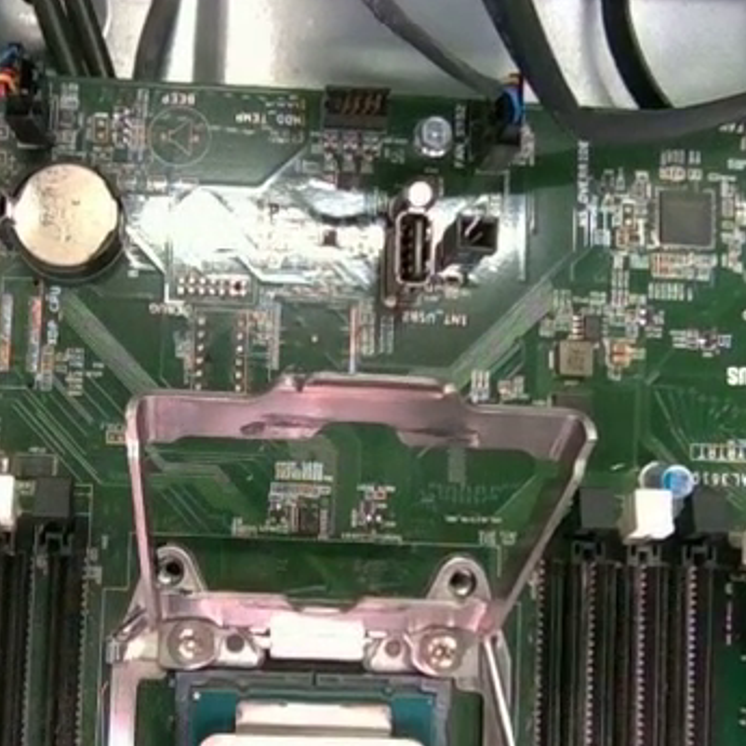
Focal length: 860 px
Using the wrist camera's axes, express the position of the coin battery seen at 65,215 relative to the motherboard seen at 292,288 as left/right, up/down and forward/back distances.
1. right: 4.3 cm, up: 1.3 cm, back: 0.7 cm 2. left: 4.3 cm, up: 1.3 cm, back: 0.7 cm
2. left: 4.3 cm, up: 1.3 cm, back: 0.7 cm

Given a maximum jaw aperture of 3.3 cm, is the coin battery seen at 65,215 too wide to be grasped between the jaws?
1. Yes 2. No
2. No

